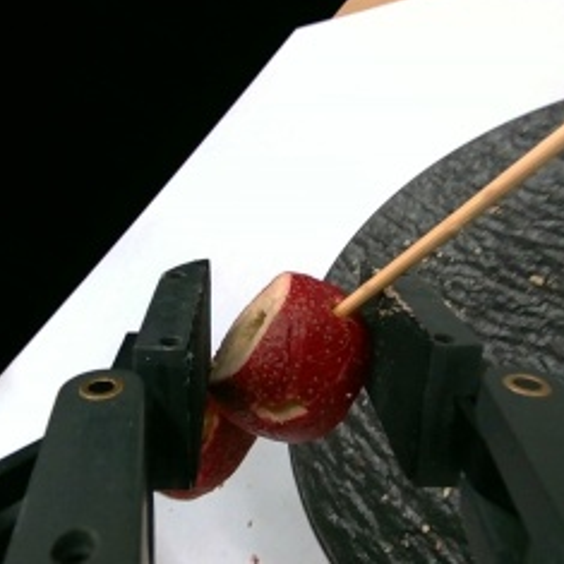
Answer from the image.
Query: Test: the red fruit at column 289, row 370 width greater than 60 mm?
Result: No.
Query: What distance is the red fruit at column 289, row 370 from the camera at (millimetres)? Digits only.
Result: 85
